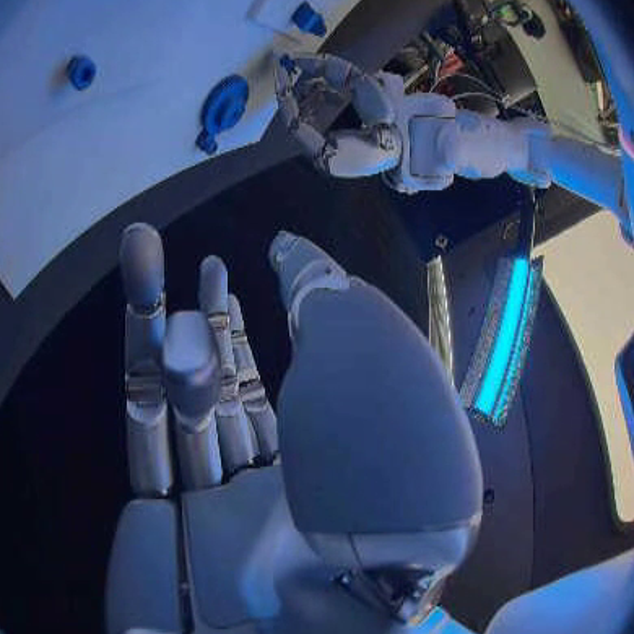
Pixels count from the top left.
Is the separation between point <121, 168> and the camera under 7 centimetres? Answer yes or no. Answer: no
the depth at point <252, 140> (cm)? A rough figure will do. Spell it out. Answer: thirty-three centimetres
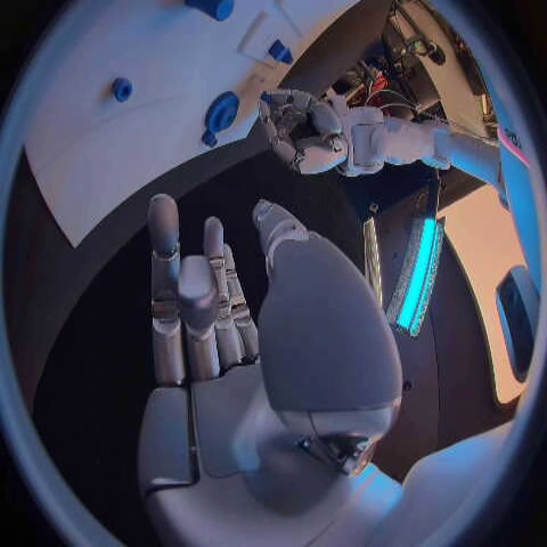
Is the separation between point <165, 171> and the camera under 10 centimetres? Answer yes or no. Answer: no
the depth at point <229, 119> (cm)? A rough figure will do. Spell it out. Answer: nineteen centimetres
